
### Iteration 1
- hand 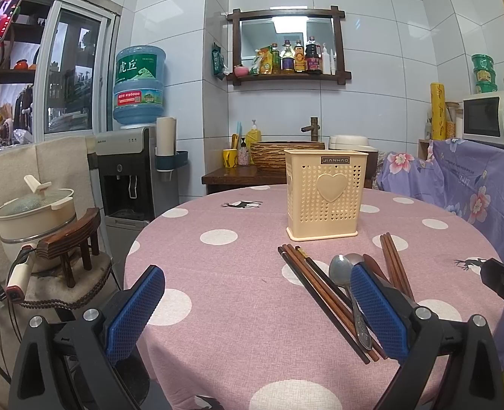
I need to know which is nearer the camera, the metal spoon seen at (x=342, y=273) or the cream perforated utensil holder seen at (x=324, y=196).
The metal spoon
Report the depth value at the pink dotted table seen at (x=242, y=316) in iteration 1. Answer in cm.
Roughly 23 cm
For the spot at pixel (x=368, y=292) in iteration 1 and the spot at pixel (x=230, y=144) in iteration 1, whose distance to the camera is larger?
The spot at pixel (x=230, y=144) in iteration 1

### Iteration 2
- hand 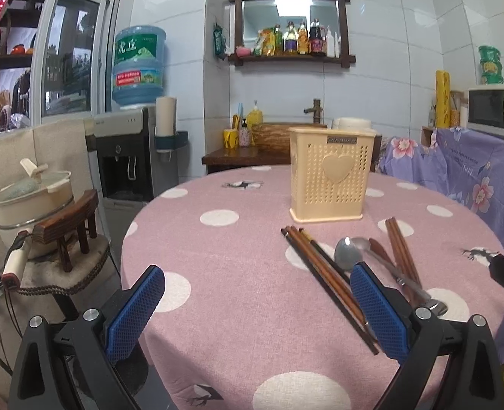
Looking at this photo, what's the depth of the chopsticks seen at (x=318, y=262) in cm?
Roughly 28 cm
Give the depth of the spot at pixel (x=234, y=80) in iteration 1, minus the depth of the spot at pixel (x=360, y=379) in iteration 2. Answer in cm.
119 cm
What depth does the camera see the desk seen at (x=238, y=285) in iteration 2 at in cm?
Roughly 25 cm
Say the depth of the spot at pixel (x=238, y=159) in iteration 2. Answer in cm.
Roughly 103 cm
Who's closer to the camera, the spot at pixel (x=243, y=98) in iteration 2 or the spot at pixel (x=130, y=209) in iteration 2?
The spot at pixel (x=130, y=209) in iteration 2
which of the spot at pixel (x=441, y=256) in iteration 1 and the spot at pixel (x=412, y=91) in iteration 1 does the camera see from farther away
The spot at pixel (x=412, y=91) in iteration 1
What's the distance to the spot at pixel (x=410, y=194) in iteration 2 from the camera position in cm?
Roughly 52 cm
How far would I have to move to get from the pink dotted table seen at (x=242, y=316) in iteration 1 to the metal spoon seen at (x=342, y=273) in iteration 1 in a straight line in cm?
Roughly 14 cm
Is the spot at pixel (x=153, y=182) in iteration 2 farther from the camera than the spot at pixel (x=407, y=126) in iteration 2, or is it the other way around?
The spot at pixel (x=407, y=126) in iteration 2
